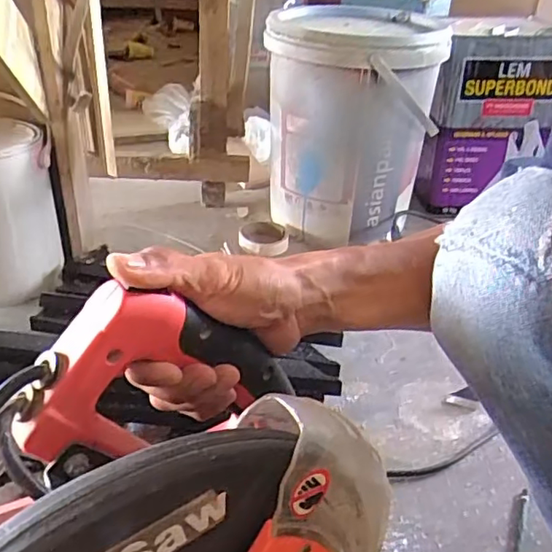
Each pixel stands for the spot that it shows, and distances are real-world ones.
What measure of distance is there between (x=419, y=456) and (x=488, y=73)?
680mm

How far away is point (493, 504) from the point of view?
61.5cm

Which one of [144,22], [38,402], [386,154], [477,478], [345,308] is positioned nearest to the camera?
[38,402]

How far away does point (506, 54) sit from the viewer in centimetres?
98.8

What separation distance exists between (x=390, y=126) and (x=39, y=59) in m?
0.516

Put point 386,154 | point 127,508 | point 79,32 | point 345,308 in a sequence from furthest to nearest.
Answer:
point 386,154 > point 79,32 > point 345,308 > point 127,508

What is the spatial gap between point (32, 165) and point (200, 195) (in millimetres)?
418

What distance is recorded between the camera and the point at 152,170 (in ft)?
3.622

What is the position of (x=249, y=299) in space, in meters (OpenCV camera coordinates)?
(-0.015, 0.013, 0.336)

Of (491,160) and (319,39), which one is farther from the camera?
(491,160)

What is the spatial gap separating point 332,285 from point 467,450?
1.284ft

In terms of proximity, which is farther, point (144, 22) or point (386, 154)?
point (144, 22)

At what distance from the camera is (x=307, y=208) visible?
1018mm

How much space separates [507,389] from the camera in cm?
33.2

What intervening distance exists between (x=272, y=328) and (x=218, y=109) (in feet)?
2.620

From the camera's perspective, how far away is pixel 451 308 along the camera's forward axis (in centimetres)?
32.8

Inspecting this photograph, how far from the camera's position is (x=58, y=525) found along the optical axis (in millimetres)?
210

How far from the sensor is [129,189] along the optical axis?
1.189m

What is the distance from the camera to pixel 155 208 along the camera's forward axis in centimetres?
116.5

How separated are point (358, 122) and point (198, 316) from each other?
2.192ft

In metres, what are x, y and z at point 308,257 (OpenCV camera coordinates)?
(0.021, -0.012, 0.387)

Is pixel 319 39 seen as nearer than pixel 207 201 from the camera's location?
Yes

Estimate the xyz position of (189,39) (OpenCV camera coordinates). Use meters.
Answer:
(-0.341, -0.935, 2.327)
